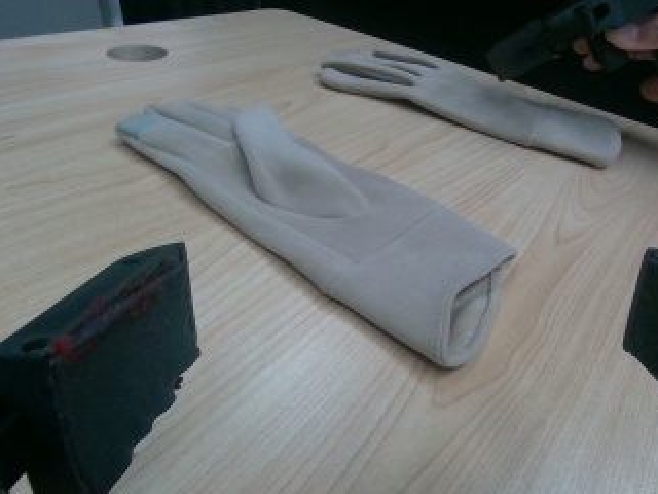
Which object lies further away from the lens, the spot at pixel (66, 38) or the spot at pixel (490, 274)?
The spot at pixel (66, 38)
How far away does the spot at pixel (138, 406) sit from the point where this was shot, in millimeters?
76 mm
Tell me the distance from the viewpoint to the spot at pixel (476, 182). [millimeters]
270 mm
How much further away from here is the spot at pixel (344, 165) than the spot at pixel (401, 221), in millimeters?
47 mm
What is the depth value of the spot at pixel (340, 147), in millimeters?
296 mm
